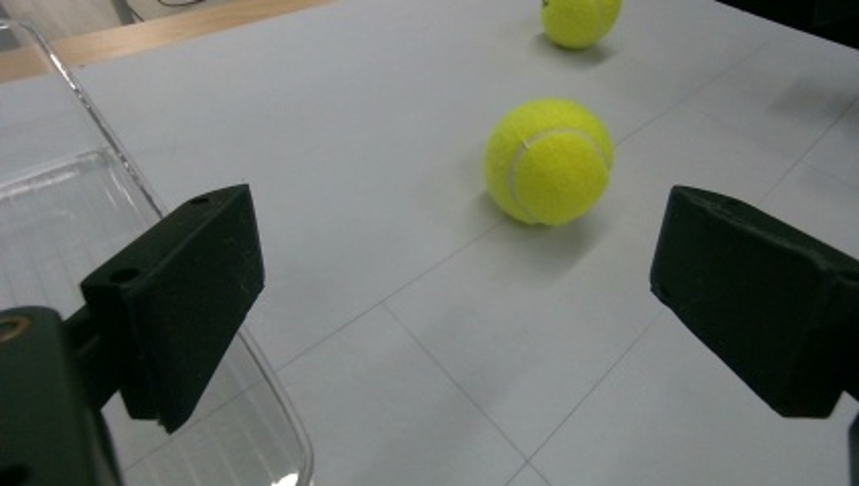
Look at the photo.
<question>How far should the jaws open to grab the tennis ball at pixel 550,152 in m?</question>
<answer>About 0.062 m.</answer>
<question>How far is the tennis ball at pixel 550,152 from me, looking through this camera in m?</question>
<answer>About 0.204 m.</answer>
